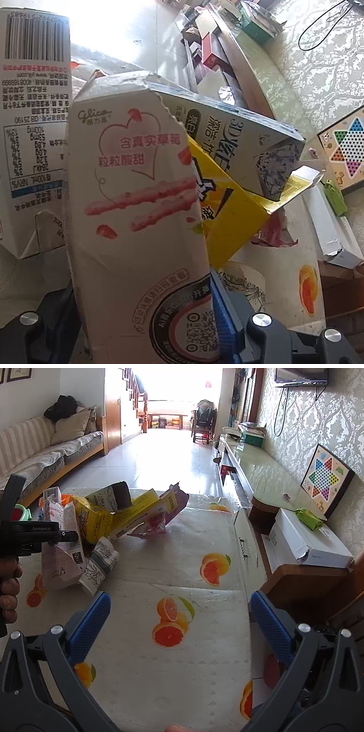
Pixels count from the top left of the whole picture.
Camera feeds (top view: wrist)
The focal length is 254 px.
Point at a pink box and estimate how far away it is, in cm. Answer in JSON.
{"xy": [142, 220], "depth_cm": 7.8}
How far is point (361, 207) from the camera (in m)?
0.664
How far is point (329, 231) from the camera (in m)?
0.497
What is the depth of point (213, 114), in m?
0.150
